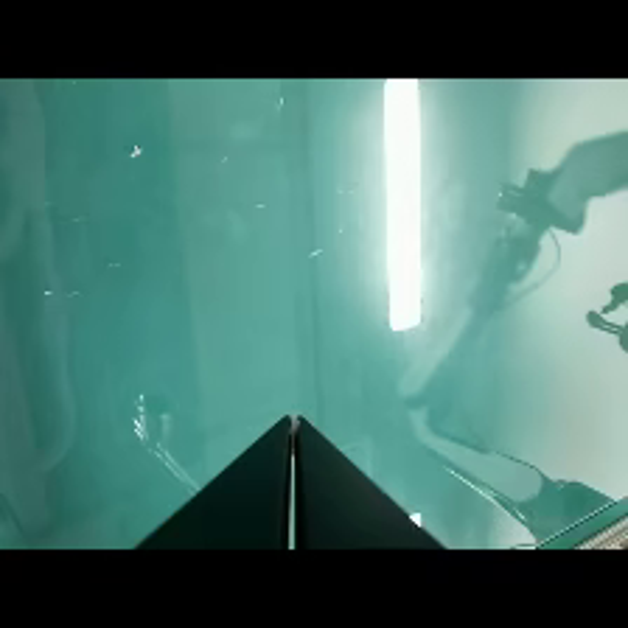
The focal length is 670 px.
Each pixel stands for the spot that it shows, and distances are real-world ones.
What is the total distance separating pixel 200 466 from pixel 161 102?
23.2 centimetres

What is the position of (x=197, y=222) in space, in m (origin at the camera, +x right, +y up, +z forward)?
(-0.058, 0.062, 0.410)

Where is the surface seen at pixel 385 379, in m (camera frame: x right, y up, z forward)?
(0.071, -0.042, 0.517)

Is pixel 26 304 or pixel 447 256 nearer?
pixel 26 304

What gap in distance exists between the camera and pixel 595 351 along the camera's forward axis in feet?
2.121

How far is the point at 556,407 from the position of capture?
63.5 centimetres

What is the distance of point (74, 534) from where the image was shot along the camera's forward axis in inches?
16.33

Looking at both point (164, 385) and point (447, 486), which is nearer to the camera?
point (164, 385)

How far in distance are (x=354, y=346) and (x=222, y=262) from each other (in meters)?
0.126

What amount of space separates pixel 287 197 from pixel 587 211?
0.304 m

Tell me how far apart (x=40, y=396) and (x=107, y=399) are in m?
0.039

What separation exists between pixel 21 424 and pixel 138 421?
7.0 centimetres

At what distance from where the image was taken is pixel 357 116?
44.9cm

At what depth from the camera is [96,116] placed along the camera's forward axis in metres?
0.365

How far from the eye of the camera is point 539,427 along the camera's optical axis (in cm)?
63.0

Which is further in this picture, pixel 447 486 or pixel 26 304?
pixel 447 486

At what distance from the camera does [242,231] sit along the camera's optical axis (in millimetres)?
426

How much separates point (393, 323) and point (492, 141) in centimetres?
15.9

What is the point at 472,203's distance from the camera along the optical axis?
1.701ft

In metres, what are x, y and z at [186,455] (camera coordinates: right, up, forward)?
(-0.070, -0.086, 0.443)

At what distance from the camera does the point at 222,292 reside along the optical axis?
1.407 feet
